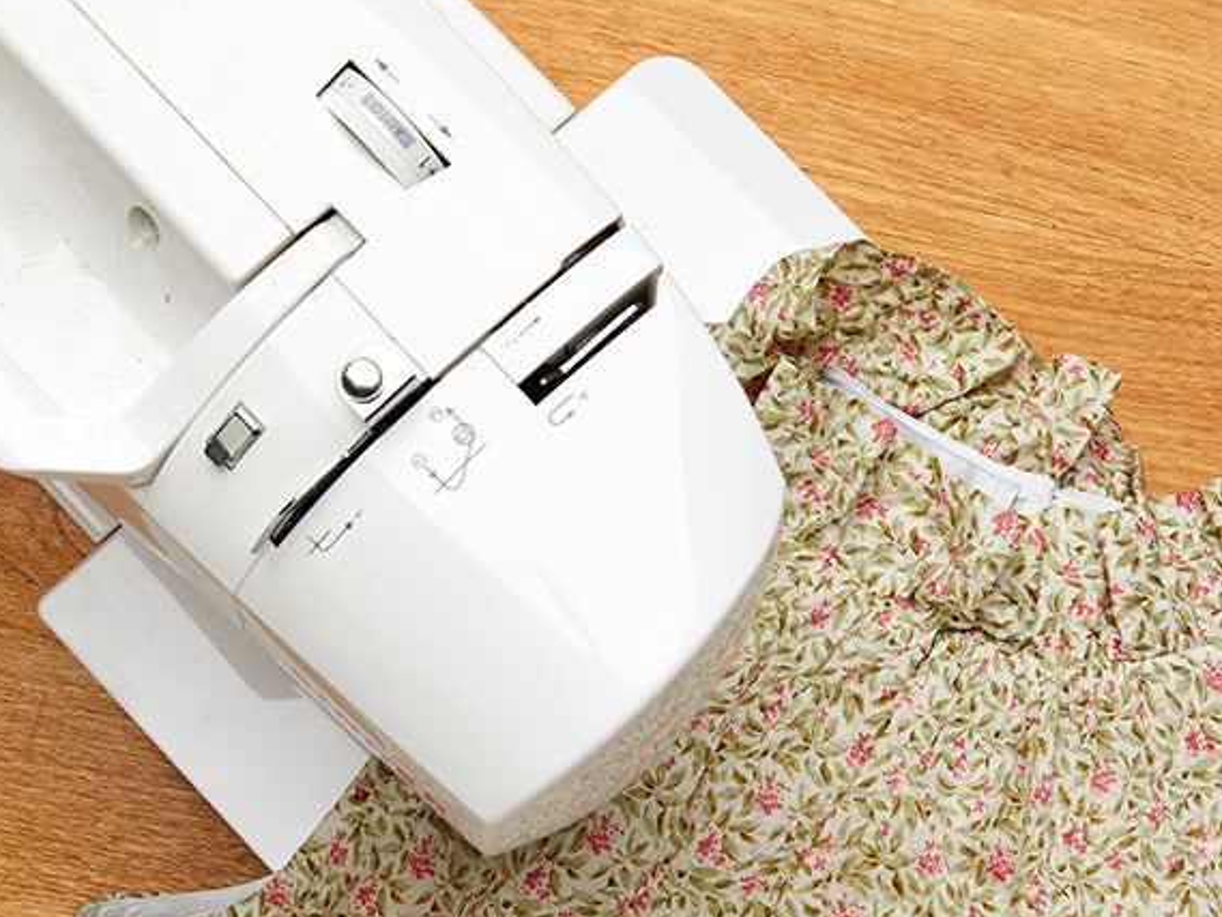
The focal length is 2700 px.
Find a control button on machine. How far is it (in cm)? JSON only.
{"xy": [381, 127], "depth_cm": 56.9}
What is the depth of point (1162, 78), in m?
0.782
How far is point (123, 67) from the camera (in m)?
0.571
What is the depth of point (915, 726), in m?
0.710
